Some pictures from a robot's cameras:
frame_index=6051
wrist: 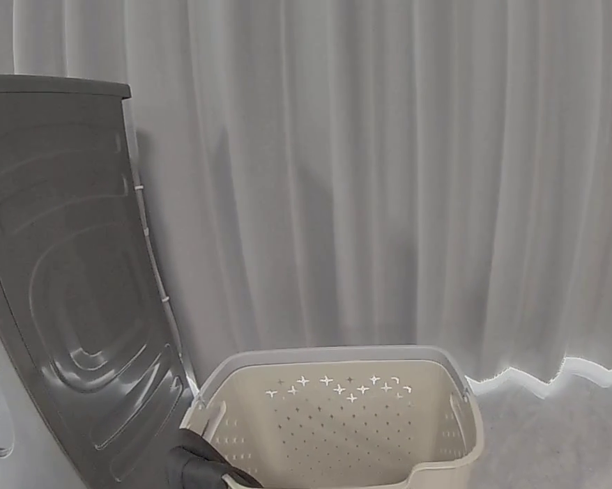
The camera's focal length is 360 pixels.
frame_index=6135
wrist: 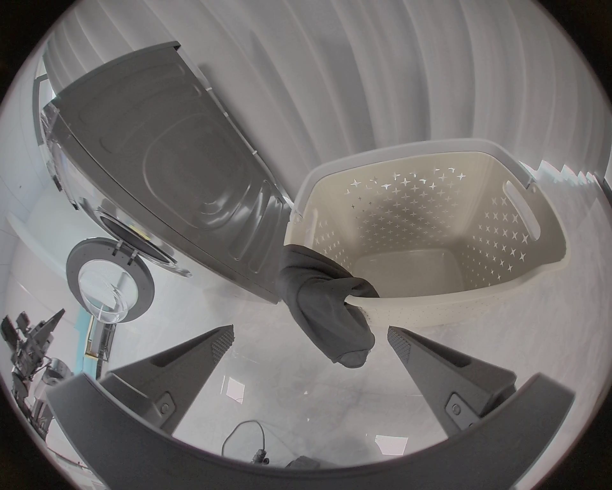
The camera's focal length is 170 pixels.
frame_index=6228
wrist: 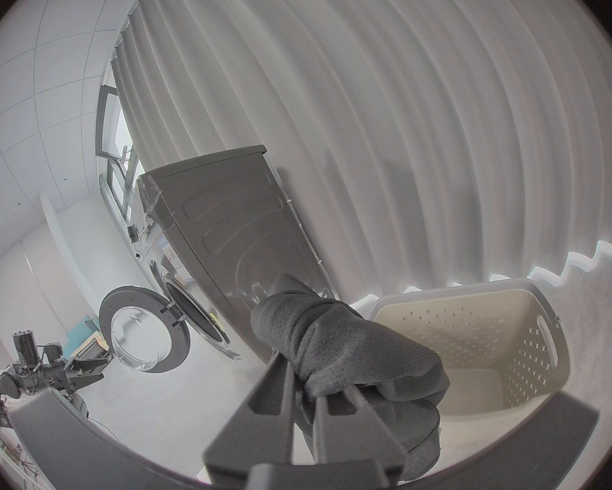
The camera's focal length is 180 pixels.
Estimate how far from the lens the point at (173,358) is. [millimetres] ~646 mm.
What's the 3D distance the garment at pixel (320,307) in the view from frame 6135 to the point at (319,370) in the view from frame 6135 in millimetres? ~389 mm.
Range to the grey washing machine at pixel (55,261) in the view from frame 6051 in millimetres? ~526 mm.
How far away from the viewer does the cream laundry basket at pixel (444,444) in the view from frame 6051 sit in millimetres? ~499 mm.
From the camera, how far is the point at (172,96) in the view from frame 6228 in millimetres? ~687 mm.
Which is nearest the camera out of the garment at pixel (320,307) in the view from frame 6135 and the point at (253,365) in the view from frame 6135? The garment at pixel (320,307) in the view from frame 6135.
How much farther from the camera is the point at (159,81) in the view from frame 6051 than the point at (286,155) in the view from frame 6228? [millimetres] 157 mm.
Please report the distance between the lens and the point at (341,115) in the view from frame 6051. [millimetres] ~764 mm.
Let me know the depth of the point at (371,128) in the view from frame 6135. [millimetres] ~480 mm.
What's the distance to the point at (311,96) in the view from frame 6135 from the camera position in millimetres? ~444 mm.
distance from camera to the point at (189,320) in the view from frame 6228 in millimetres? ~649 mm.
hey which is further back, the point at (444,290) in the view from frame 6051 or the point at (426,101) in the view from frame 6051 The point at (444,290) in the view from frame 6051.
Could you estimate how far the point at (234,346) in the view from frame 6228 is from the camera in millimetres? ~463 mm.
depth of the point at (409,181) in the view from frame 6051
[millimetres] ~789 mm.
